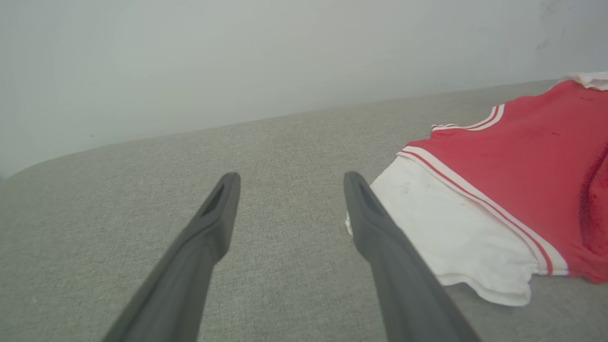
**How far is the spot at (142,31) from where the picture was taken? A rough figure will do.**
Approximately 46 centimetres.

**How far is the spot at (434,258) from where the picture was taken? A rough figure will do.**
Approximately 20 centimetres.

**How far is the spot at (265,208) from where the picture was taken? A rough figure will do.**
Approximately 24 centimetres.

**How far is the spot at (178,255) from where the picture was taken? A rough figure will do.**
Approximately 7 centimetres.

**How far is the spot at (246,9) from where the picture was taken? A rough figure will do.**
Approximately 47 centimetres.

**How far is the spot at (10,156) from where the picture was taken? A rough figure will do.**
Approximately 54 centimetres.

